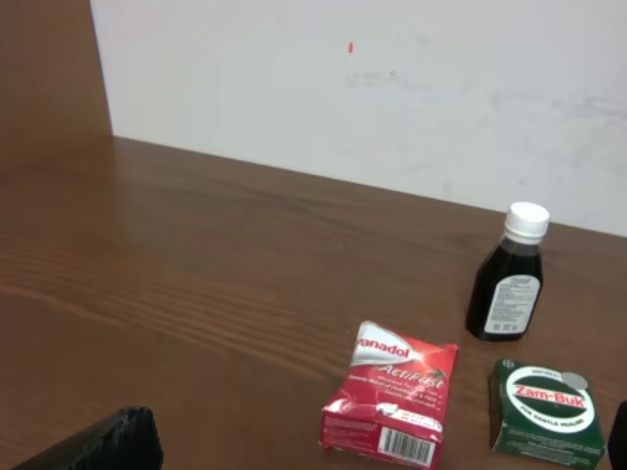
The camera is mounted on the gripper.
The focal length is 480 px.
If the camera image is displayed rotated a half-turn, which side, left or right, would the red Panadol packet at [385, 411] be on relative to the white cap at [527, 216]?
right
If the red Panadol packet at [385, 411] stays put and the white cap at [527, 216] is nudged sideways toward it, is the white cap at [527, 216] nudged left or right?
left
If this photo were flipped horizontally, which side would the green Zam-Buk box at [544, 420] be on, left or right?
left
